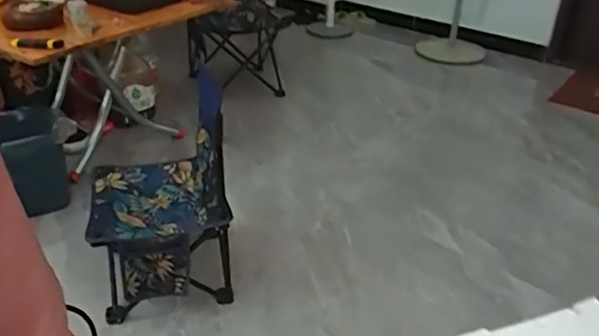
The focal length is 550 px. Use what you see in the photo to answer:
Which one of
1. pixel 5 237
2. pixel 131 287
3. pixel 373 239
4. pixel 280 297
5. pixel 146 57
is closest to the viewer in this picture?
pixel 5 237

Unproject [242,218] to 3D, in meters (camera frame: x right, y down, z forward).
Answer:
(-0.189, 0.168, 1.819)

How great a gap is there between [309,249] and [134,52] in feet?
4.057

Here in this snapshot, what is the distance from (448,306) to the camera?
152.6 centimetres

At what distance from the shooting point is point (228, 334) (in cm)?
130.7

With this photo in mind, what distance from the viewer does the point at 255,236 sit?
1.784m

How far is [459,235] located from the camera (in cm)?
175.0

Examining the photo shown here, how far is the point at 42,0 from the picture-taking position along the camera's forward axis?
175.1 cm

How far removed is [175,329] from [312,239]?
1.889 ft

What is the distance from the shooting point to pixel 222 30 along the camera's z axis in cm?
255.7

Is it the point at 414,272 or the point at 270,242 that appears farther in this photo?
the point at 270,242

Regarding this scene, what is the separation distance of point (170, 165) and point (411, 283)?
75.5 centimetres

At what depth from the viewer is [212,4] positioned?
1877 mm

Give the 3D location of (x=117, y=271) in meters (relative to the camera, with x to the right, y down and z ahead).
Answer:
(-0.470, 0.267, 1.414)

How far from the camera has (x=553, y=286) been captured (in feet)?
5.677

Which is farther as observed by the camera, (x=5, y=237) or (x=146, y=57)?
(x=146, y=57)

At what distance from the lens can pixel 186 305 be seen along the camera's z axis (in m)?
1.384

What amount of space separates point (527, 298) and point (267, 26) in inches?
73.70

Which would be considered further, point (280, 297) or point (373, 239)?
point (373, 239)

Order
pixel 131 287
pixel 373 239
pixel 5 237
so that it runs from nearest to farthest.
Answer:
1. pixel 5 237
2. pixel 131 287
3. pixel 373 239

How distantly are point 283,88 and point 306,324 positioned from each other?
60.31 inches

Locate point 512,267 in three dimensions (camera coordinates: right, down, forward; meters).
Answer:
(0.697, 0.323, 1.790)

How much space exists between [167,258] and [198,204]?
0.160m
